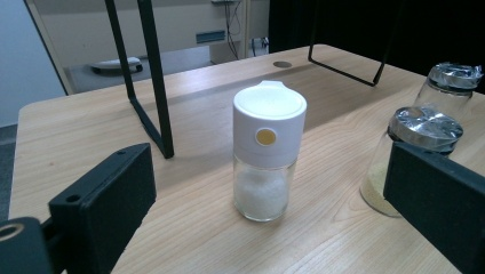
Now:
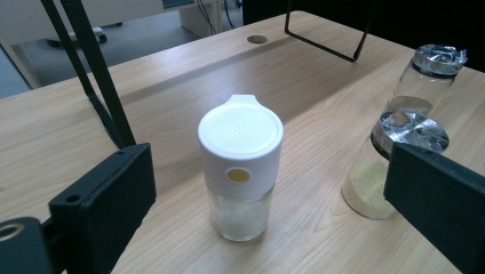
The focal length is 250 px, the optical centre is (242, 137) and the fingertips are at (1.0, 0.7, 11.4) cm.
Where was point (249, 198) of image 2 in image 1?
[274, 165]
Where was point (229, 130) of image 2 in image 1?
[260, 100]
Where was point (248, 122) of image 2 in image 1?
[277, 97]
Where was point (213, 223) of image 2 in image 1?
[234, 206]
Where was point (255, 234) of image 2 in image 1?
[275, 216]
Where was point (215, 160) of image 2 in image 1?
[247, 121]
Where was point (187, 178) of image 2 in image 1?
[212, 168]
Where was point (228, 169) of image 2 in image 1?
[257, 129]
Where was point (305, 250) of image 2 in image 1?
[323, 237]
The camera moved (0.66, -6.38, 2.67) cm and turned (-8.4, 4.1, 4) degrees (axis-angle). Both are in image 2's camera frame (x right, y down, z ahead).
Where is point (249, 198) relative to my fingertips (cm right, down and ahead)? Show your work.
In image 1: (274, 165)
Lens distortion: small
Without the rotation = (274, 165) rotated by (8.4, -4.1, -4) degrees = (256, 127)
Shift in y = 127 - 198 = -71 px
Pixels from centre = 127 - 137 = -10 px
Depth = (focal length · move down - pixels from centre · move ahead) / shift = (250 · (-6.38) - (-10) · 2.67) / (-71) = (-1595 - (-26.7)) / (-71) = -1568.3 / (-71) = 22.1 cm
Right of the camera = (x - centre x) · depth / focal length = (249 - 242) · 22.1 / 250 = 0.6 cm
Down from the camera = (y - centre y) · depth / focal length = (198 - 137) · 22.1 / 250 = 5.4 cm
Offset = (right, down, depth) - fingertips = (0.6, 5.4, 22.1) - (1.0, 0.7, 11.4) = (-0.4, 4.7, 10.7) cm
Between the fingers? no
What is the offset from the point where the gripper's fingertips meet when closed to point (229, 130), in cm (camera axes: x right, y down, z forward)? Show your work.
In image 1: (260, 100)
Lens distortion: small
Without the rotation = (260, 100) rotated by (8.4, -4.1, -4) degrees = (238, 61)
Shift in y = 61 - 130 = -69 px
Pixels from centre = 61 - 137 = -76 px
Depth = (focal length · move down - pixels from centre · move ahead) / shift = (250 · (-6.38) - (-76) · 2.67) / (-69) = (-1595 - (-202.92)) / (-69) = -1392.08 / (-69) = 20.2 cm
Right of the camera = (x - centre x) · depth / focal length = (229 - 242) · 20.2 / 250 = -1.1 cm
Down from the camera = (y - centre y) · depth / focal length = (130 - 137) · 20.2 / 250 = -0.6 cm
Offset = (right, down, depth) - fingertips = (-1.1, -0.6, 20.2) - (1.0, 0.7, 11.4) = (-2.1, -1.3, 8.8) cm
Between the fingers? no
